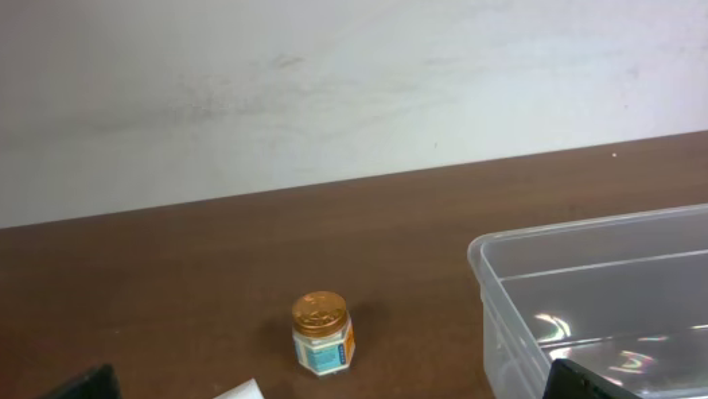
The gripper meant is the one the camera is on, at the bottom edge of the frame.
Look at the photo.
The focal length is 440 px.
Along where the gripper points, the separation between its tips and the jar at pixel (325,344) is 0.171 m.
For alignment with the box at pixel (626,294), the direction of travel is right.
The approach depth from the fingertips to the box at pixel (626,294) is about 0.178 m.
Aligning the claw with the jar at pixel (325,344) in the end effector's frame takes 0.007 m left and 0.135 m down.
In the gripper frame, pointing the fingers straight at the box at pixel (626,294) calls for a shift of 0.200 m right and 0.098 m down.
